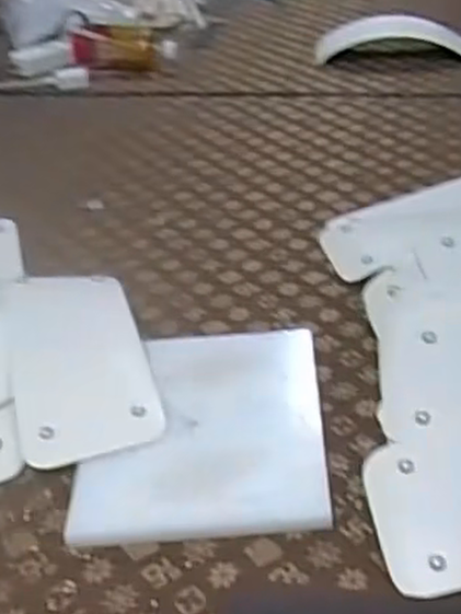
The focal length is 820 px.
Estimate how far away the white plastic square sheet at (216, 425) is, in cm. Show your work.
Opposite edges: (75, 470), (328, 468)
Actual size ≈ 21.8 cm
Apparent size = √((328 - 75)² + (470 - 468)²) = 253 px
Depth = focal length · actual size / apparent size = 820 · 21.8 / 253 = 70.7 cm
